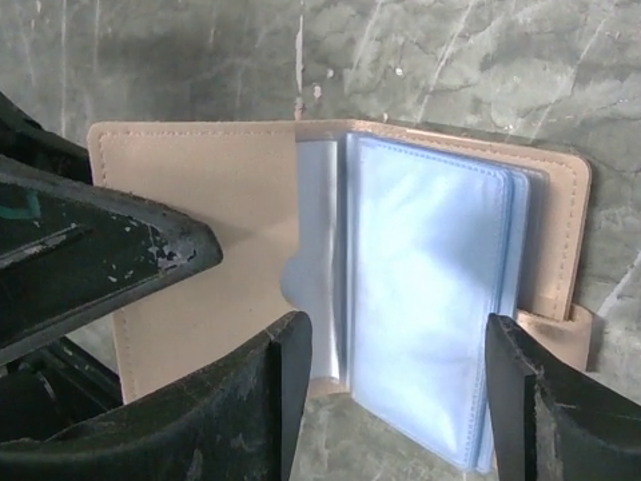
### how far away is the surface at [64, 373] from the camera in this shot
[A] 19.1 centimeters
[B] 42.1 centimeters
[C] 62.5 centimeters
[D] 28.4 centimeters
B

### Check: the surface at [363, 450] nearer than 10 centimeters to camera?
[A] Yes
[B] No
B

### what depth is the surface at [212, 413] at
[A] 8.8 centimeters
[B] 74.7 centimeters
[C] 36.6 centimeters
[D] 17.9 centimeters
A

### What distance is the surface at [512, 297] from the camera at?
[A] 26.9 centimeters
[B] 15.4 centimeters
B

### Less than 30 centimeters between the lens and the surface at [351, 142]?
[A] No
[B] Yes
B

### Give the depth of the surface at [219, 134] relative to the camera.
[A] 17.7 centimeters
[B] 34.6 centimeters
A

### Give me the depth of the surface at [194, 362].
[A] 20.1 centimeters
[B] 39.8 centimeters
A

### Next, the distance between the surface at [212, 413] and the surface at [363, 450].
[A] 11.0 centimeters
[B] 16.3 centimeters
B

